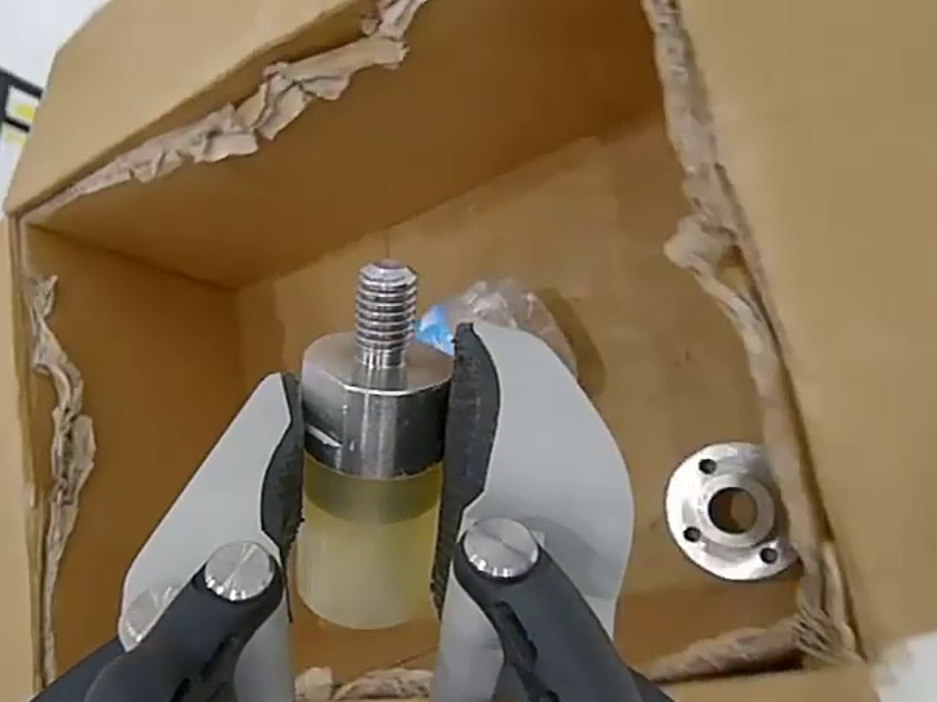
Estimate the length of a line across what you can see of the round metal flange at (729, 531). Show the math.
Actual size ≈ 5.9 cm
Opposite edges: (704, 447), (745, 582)
Apparent size = sqrt((745 - 704)^2 + (582 - 447)^2) = 141 px
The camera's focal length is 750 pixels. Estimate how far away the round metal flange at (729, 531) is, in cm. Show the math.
Depth = focal length * actual size / apparent size = 750 * 5.9 / 141 = 31.4 cm
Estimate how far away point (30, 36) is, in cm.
197.5
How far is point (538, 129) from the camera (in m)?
0.36
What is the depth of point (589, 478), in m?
0.09
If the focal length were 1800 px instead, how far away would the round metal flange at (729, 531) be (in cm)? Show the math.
Depth = focal length * actual size / apparent size = 1800 * 5.9 / 141 = 75.3 cm
